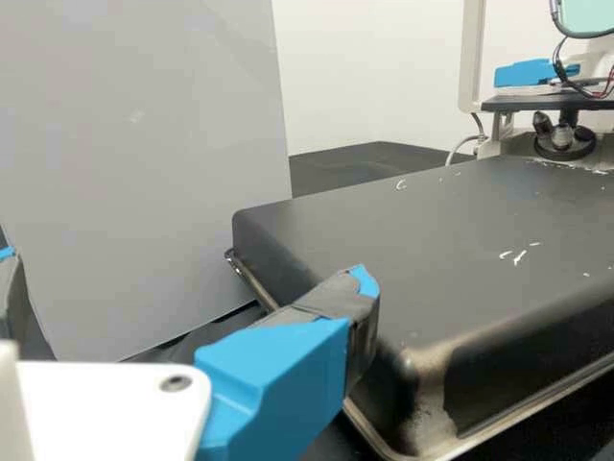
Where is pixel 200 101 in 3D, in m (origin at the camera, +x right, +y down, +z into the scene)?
(-0.092, -0.115, 0.380)

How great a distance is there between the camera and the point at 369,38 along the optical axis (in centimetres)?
134.1

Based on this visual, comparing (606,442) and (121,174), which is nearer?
(606,442)

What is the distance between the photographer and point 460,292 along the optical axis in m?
0.235

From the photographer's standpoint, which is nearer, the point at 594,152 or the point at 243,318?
the point at 243,318

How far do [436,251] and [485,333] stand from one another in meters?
0.093

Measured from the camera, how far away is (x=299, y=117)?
1338 mm

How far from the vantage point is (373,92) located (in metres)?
1.381

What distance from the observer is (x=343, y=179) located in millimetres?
1028

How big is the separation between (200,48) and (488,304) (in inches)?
11.95

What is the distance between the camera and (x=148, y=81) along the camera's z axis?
0.352 metres

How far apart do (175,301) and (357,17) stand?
116.8 cm

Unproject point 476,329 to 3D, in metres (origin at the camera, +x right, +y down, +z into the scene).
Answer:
(0.080, 0.046, 0.202)

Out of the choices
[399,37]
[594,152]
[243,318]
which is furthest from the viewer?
[399,37]

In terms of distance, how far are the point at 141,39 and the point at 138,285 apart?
209mm

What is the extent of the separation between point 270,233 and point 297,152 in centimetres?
105.4

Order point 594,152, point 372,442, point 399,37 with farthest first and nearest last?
point 399,37 → point 594,152 → point 372,442

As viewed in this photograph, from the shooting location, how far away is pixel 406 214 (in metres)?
0.359

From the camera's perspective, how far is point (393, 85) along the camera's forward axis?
1.309m

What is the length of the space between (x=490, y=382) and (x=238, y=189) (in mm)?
293

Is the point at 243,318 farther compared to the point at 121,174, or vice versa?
the point at 243,318

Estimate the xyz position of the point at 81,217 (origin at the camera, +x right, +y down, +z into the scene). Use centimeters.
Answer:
(-18.1, -1.2, 35.2)

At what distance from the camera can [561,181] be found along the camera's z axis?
40.6 centimetres
